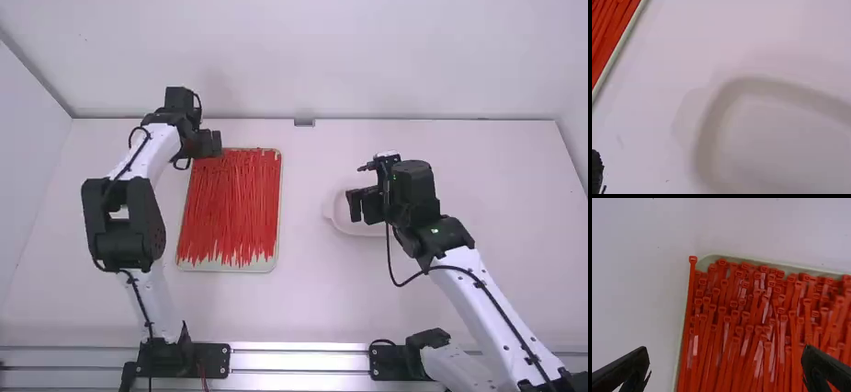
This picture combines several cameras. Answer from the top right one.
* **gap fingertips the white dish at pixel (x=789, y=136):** 0.221 meters
